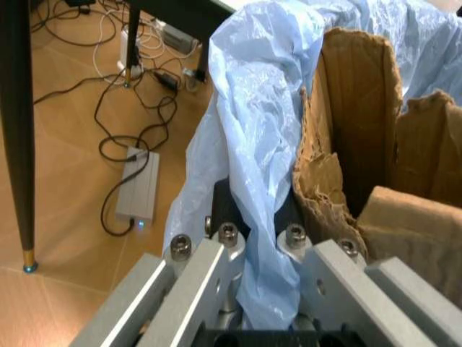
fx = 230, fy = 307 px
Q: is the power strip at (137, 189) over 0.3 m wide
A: No.
